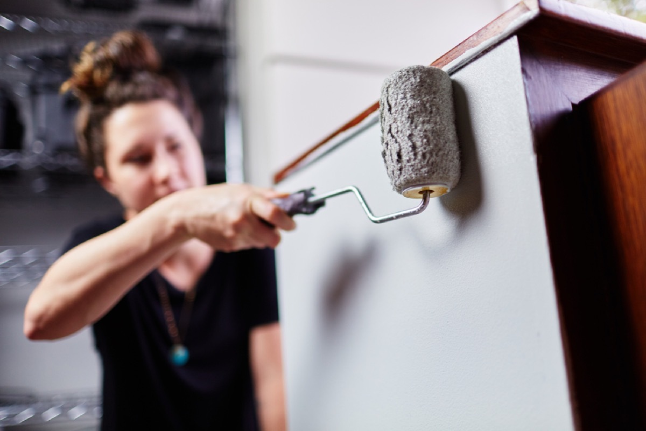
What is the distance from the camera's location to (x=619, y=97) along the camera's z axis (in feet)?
0.85

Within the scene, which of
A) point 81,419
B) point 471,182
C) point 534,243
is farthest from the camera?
point 81,419

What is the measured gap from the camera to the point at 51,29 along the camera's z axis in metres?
1.20

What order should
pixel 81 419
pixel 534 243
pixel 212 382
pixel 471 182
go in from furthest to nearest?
pixel 81 419 → pixel 212 382 → pixel 471 182 → pixel 534 243

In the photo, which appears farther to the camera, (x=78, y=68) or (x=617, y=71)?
(x=78, y=68)

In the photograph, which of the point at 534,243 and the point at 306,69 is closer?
the point at 534,243

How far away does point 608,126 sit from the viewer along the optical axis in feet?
0.87

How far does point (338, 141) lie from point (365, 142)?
0.18ft

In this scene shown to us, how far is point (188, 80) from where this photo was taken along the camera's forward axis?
4.15 feet

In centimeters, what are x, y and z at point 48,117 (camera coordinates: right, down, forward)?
(-68, -24, 114)

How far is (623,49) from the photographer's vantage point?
1.00ft

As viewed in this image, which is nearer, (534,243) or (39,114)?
(534,243)

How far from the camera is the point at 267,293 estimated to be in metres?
1.02

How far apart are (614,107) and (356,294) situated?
0.88ft

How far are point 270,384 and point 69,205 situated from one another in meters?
0.76

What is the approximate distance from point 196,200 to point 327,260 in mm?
180

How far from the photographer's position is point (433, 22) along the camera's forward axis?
1.11 metres

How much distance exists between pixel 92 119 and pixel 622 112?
3.35 ft

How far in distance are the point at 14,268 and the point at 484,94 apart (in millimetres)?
1245

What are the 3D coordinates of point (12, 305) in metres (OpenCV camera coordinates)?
(-0.79, 0.23, 1.17)

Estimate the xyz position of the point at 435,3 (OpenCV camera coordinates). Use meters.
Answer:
(0.27, -0.52, 1.12)

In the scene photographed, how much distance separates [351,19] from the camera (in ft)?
3.44

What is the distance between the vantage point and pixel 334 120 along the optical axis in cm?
101
